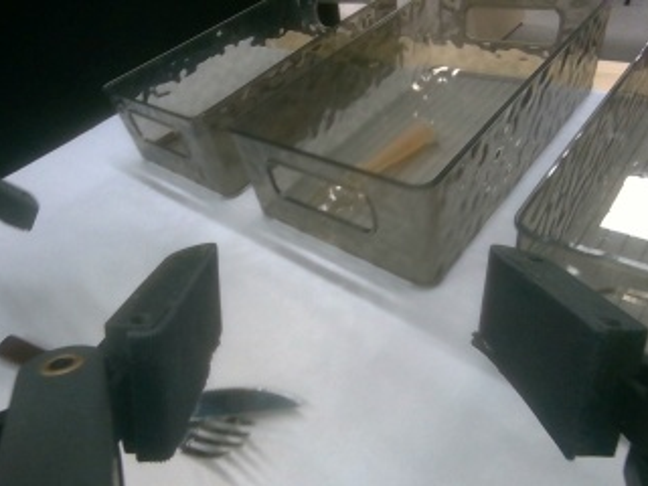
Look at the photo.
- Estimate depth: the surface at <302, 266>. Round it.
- 29 cm
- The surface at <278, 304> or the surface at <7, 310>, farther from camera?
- the surface at <7, 310>
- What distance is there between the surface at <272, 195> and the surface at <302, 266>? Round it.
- 6 cm
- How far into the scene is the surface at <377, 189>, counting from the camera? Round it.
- 22 cm
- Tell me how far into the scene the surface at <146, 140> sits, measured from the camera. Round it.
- 40 cm
